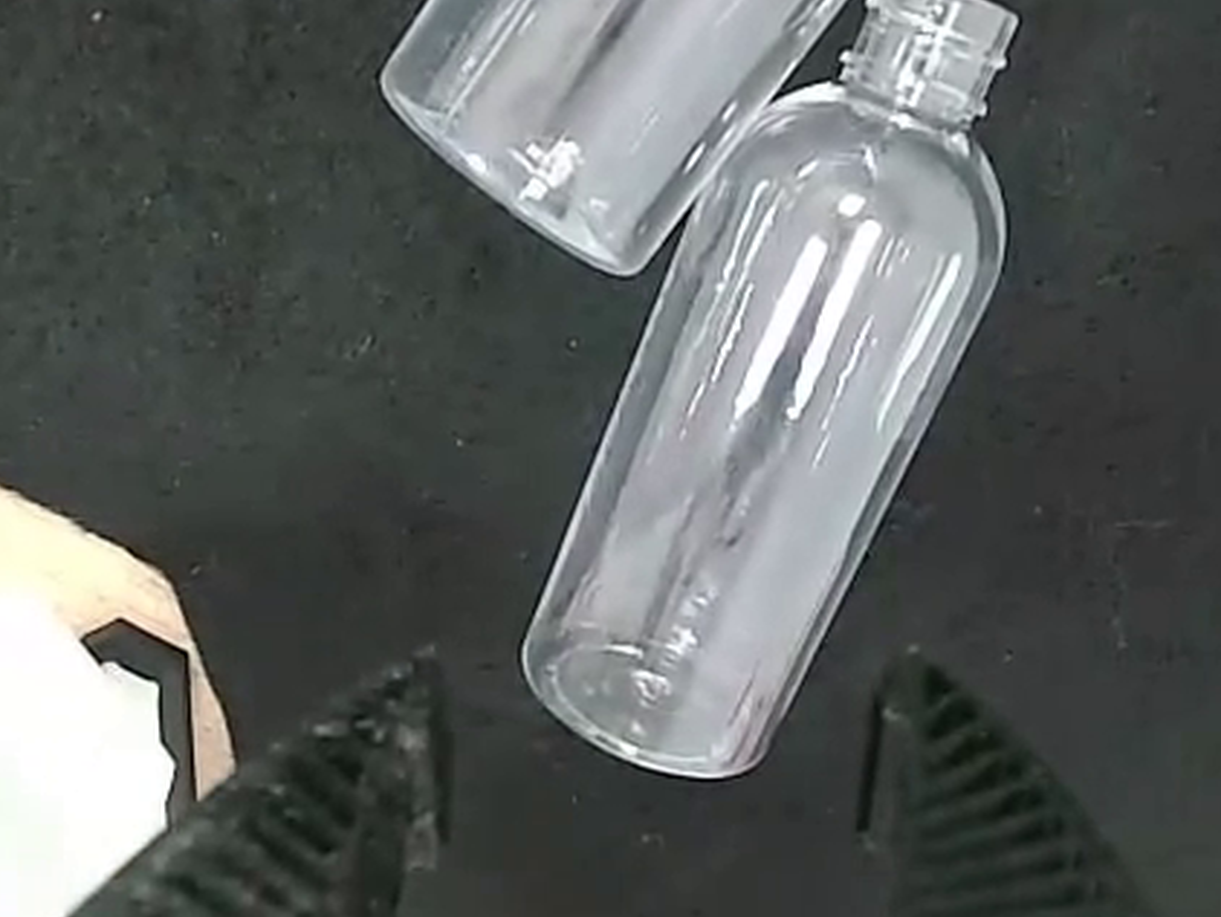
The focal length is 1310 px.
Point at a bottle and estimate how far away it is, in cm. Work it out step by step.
Position in the image: (840, 258)
Edge pixels: (658, 309), (922, 435)
Size in pixels = √((922 - 658)² + (435 - 309)²) = 293 px
Physical size ≈ 4.0 cm
Depth = focal length × physical size / size in pixels = 1310 × 4.0 / 293 = 17.9 cm
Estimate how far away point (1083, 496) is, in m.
0.218
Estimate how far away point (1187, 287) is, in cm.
20.4
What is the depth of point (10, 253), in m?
0.193
